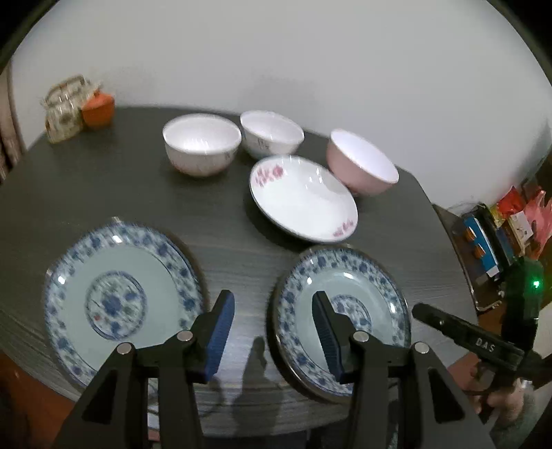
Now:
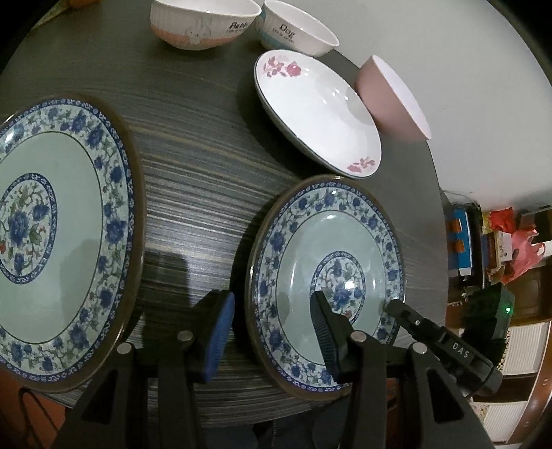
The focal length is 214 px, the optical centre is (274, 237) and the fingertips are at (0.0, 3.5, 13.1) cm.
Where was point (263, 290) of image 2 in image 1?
[286, 327]
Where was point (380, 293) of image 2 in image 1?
[385, 317]
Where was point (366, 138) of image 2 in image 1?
[344, 204]
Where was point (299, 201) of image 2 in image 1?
[298, 269]
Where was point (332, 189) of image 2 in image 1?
[321, 254]
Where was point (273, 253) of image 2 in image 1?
[288, 304]
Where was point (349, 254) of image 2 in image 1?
[348, 295]
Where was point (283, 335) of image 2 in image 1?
[307, 356]
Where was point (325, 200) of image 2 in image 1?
[318, 264]
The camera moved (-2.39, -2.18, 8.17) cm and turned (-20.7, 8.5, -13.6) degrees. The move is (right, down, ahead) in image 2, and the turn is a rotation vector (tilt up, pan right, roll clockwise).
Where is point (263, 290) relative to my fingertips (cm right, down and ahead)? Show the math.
Same point in image 1: (286, 327)
Lens distortion: too large to triangulate
Depth ≈ 13.0 cm
Right of the camera = (x - centre x) × depth / focal length = (263 - 274) × 13.0 / 214 = -0.7 cm
Down from the camera = (y - centre y) × depth / focal length = (290 - 237) × 13.0 / 214 = 3.2 cm
Offset = (right, down, depth) - fingertips = (-0.7, 3.2, 13.0) - (0.0, 3.5, 13.1) = (-0.7, -0.3, -0.1) cm
Is that point where the fingertips would close? yes
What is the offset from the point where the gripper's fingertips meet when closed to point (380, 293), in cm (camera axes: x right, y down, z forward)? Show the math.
Same point in image 1: (385, 317)
Lens distortion: large, but it has little effect on this depth
With the camera's turn undone = (385, 317) rotated by (20.7, -8.5, 13.6) degrees = (330, 252)
Shift in x = 330 - 380 = -50 px
Pixels from centre = 330 - 274 = 56 px
Depth = (focal length × move right - pixels from centre × move ahead) / shift = (214 × (-2.39) - 56 × 8.17) / (-50) = (-511.46 - 457.52) / (-50) = -968.98 / (-50) = 19.4 cm
Right of the camera ≈ 10.9 cm
Down from the camera ≈ 5.8 cm
Offset = (right, down, depth) - fingertips = (10.9, 5.8, 19.4) - (0.0, 3.5, 13.1) = (10.9, 2.3, 6.3) cm
Is that point where the fingertips would close? no
